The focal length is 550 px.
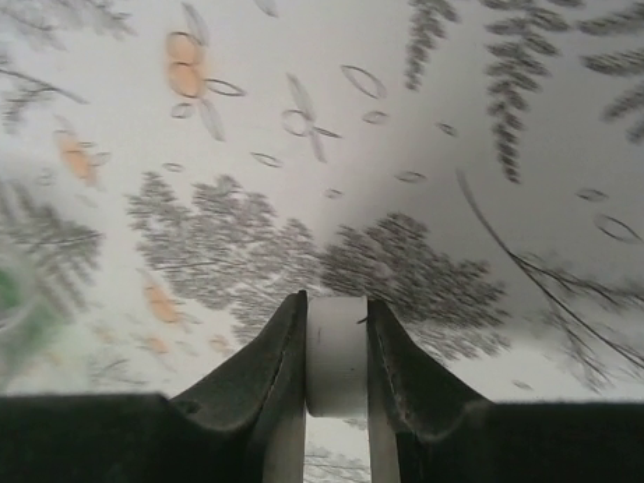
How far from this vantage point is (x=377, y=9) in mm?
105

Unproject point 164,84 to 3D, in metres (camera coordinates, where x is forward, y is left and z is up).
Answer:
(0.141, 0.040, 0.040)

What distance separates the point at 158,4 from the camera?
0.128 meters

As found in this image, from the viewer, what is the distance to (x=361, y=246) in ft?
0.463

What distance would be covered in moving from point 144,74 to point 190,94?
14mm

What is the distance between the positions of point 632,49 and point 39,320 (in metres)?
0.248

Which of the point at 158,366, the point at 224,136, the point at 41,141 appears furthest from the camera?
the point at 158,366

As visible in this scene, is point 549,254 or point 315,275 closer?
point 549,254

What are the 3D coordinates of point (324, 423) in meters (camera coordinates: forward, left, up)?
(0.196, -0.001, -0.065)

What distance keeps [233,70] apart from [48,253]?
0.132 m

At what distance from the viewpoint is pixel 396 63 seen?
109 mm

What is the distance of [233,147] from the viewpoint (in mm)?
142

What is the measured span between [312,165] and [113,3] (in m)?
0.062

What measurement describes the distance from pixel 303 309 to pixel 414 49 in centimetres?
6.4

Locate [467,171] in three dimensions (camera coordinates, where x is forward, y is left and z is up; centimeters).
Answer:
(11.5, -3.1, 1.5)

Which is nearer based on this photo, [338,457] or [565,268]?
[565,268]

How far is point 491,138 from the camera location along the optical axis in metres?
0.109

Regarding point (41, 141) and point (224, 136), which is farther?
point (41, 141)

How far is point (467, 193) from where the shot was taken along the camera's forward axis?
118 millimetres

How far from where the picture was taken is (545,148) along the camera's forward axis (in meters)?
0.105

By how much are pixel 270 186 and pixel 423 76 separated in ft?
0.172

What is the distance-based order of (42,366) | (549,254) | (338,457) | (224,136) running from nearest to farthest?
(549,254) < (224,136) < (338,457) < (42,366)

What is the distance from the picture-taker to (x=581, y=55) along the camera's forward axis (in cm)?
9.3
